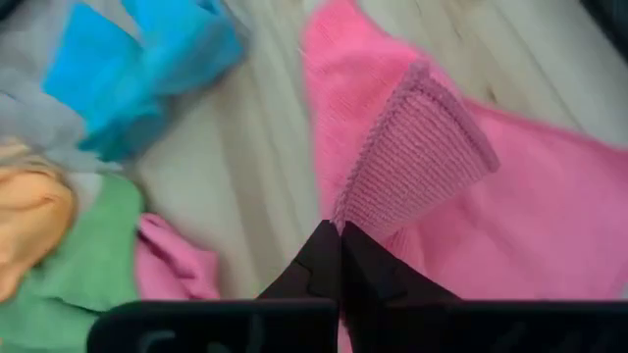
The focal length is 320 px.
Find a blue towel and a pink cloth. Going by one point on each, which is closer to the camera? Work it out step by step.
Blue towel: at (114, 75), depth ~ 31.7 cm
Pink cloth: at (175, 268), depth ~ 25.9 cm
Depths: 25.9 < 31.7
Answer: pink cloth
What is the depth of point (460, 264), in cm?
19.4
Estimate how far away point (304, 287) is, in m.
0.061
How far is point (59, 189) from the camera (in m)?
0.378
